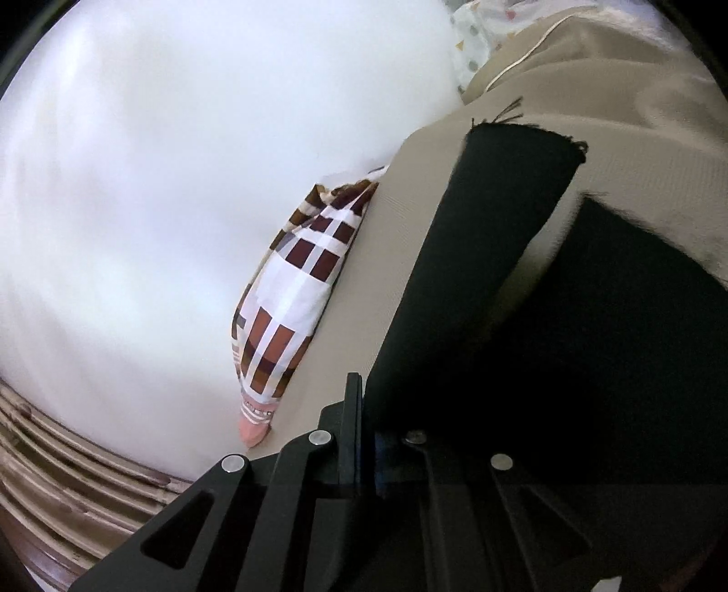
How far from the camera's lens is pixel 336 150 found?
49.8cm

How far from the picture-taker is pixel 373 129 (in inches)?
19.06

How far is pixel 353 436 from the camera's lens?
82 mm

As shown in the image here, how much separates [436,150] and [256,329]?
0.421 meters

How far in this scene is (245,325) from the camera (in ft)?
1.749

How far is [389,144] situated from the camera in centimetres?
50.6

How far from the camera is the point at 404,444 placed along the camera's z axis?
0.261 feet

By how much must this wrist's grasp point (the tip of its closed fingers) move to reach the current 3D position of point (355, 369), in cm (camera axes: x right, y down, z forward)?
(-1.0, 3.4, 17.9)

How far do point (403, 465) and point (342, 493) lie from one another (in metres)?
0.021

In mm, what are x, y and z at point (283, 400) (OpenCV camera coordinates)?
(-153, 179, 498)

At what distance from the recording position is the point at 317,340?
0.454 metres

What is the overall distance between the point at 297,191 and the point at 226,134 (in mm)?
205

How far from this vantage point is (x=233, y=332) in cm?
62.9

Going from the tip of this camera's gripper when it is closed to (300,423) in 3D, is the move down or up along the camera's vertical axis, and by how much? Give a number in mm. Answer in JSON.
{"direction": "down", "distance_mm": 145}

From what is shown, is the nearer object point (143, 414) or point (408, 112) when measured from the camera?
point (408, 112)

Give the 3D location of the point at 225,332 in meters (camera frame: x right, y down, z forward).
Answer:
(-0.355, 0.067, 0.657)

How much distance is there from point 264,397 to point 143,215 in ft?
1.632

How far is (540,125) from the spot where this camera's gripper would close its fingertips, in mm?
238

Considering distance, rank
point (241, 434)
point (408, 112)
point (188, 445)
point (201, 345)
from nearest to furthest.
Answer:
point (408, 112) < point (241, 434) < point (201, 345) < point (188, 445)

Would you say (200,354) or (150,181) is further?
(200,354)

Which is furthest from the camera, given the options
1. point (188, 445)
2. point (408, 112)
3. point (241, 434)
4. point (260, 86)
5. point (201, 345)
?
point (188, 445)

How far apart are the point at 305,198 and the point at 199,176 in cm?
24.3

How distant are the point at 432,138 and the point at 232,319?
594 mm

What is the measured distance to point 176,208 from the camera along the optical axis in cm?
48.3

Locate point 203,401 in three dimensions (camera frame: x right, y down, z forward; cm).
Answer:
(-51.4, 30.8, 75.4)

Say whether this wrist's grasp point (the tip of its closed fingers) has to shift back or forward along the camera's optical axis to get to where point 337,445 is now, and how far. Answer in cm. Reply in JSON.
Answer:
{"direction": "back", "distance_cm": 4.9}

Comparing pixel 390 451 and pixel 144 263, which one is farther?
pixel 144 263
